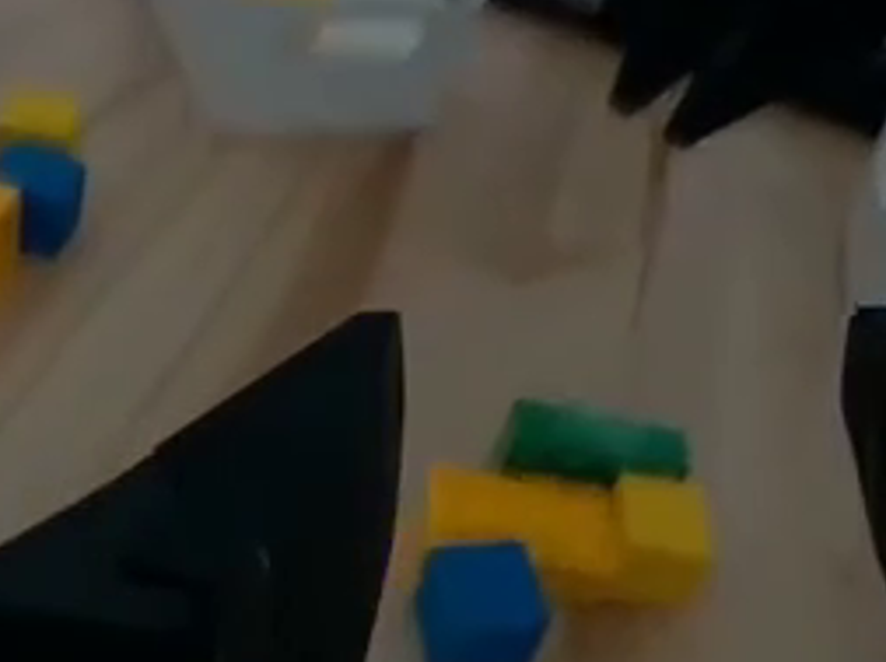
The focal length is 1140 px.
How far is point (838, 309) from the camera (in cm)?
56.1
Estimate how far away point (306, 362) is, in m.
0.094
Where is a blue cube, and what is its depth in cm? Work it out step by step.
Location: (478, 604)
Endpoints: (417, 621), (549, 602)
Size in the image = √((549 - 417)² + (621 - 602)²) = 133 px
Physical size ≈ 3.9 cm
Depth = focal length × physical size / size in the image = 1140 × 3.9 / 133 = 33.4 cm
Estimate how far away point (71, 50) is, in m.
0.555
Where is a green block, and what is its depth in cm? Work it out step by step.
Location: (572, 443)
Endpoints: (507, 434), (688, 457)
Size in the image = √((688 - 507)² + (457 - 434)²) = 182 px
Physical size ≈ 6.6 cm
Depth = focal length × physical size / size in the image = 1140 × 6.6 / 182 = 41.3 cm
